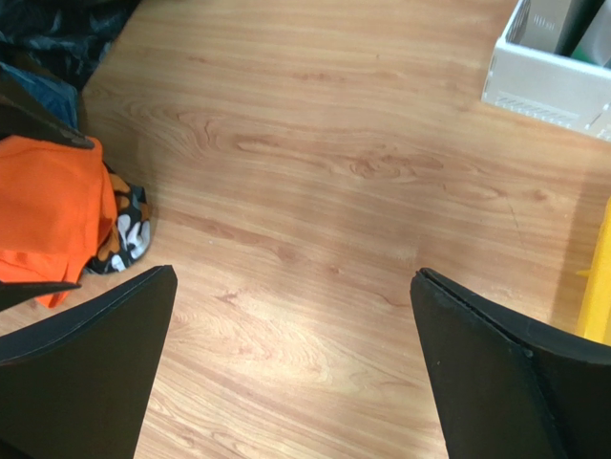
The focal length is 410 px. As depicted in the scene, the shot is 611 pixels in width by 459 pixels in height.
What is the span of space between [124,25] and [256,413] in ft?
1.566

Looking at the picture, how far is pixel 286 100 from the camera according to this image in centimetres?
42.1

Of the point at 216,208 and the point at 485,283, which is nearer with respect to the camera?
the point at 485,283

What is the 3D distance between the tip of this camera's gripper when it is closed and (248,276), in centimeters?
26.4

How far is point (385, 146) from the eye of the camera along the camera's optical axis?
1.262ft

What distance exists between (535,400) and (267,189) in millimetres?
356

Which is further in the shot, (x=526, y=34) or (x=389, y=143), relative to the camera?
(x=389, y=143)

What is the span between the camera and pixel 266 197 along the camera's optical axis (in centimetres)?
41.2

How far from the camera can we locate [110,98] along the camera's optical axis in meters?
0.490

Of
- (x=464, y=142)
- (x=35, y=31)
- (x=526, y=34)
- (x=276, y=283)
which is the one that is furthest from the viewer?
(x=35, y=31)

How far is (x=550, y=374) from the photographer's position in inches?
2.74

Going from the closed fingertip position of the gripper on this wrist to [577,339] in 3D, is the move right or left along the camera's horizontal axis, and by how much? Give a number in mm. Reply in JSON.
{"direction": "right", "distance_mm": 60}

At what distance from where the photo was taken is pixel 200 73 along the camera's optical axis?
45.7 cm

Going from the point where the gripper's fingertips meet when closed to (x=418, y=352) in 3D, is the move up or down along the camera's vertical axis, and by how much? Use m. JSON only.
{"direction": "down", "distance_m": 0.088}

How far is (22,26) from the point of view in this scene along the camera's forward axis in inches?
19.51

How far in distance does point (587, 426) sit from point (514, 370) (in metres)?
0.019

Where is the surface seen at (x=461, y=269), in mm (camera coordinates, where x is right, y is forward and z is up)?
(132, 351, -33)

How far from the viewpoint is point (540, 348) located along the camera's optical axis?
7.5 cm

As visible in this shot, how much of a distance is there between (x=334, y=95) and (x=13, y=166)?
0.294 metres

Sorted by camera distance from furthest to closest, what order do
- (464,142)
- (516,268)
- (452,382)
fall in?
(464,142)
(516,268)
(452,382)

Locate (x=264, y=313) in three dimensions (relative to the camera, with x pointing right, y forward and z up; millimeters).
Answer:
(-39, 397, -80)

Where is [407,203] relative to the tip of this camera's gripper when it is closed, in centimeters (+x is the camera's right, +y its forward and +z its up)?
(9.7, 22.2, 4.0)

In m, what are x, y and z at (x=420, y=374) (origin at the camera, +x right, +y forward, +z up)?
(0.097, 0.350, -0.122)

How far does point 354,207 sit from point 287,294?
4.05 inches

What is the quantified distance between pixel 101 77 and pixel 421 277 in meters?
0.507

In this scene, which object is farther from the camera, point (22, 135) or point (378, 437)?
point (378, 437)

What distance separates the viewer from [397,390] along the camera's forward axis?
35.3 cm
